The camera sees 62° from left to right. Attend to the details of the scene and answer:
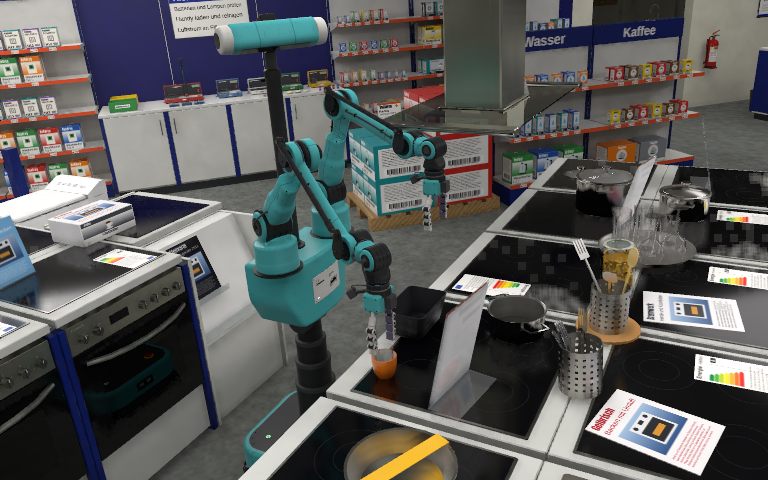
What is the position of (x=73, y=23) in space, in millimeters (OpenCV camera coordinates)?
(-3142, -2191, 6441)

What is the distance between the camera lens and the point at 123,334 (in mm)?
2503

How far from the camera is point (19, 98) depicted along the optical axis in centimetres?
651.7

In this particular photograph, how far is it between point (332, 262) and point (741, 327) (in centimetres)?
135.7

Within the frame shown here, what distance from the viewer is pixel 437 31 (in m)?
7.302

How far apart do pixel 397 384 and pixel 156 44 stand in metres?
6.114

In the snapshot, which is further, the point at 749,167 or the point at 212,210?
the point at 749,167

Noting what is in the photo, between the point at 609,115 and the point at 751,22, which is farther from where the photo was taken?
the point at 751,22

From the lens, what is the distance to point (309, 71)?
7.177 metres

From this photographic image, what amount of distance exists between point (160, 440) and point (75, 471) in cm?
43.5

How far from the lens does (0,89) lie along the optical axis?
643.7cm

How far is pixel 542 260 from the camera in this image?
2449mm

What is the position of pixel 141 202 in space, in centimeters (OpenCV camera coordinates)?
(-131.6, -20.4, 345.4)

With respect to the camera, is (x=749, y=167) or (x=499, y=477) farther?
(x=749, y=167)

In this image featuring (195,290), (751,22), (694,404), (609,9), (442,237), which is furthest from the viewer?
(609,9)

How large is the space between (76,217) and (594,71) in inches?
187.56

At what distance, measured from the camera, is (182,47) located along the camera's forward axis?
6862 millimetres

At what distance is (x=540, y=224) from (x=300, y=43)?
1335 mm

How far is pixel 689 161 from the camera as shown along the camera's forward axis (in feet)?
20.401

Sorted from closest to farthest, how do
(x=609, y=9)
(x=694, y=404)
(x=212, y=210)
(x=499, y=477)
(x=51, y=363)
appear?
(x=499, y=477), (x=694, y=404), (x=51, y=363), (x=212, y=210), (x=609, y=9)

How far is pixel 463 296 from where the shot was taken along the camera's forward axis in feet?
7.292

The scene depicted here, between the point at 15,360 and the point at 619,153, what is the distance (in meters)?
5.293

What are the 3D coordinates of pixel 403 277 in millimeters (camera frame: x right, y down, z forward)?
(138, 266, 4519)
